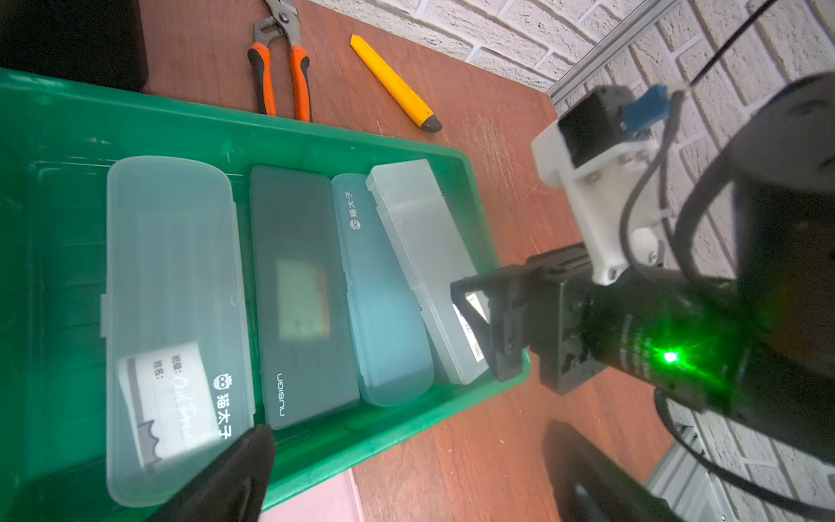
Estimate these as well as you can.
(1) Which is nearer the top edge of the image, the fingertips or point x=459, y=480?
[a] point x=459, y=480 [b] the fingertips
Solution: b
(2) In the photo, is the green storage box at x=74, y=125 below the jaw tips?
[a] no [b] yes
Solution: a
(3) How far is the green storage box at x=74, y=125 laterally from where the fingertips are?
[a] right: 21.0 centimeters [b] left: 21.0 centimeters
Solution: b
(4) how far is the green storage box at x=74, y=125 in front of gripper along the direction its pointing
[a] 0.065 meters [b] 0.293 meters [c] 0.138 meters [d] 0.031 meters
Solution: c
